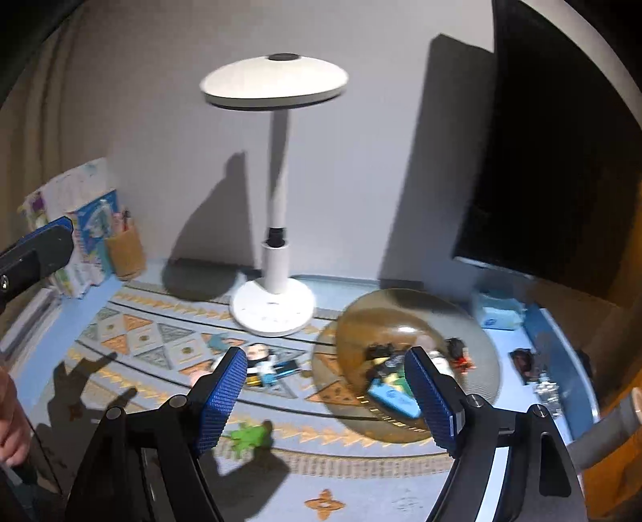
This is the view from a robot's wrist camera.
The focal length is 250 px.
(1) Need depth of the white desk lamp from the camera. Answer in a sentence.
Solution: The white desk lamp has a depth from the camera of 423 millimetres.
(2) blue box visible? Return a boolean.
Solution: true
(3) how far is point (x=153, y=342) from point (x=258, y=315) in real life
Answer in a sentence.
Solution: distance from point (x=258, y=315) to point (x=153, y=342) is roughly 201 millimetres
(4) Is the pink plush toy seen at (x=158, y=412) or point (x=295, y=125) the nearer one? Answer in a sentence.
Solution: This image doesn't seem to have a pink plush toy in it.
(5) am i right that point (x=384, y=457) is further from camera than point (x=384, y=227)
Return a boolean.
Solution: false
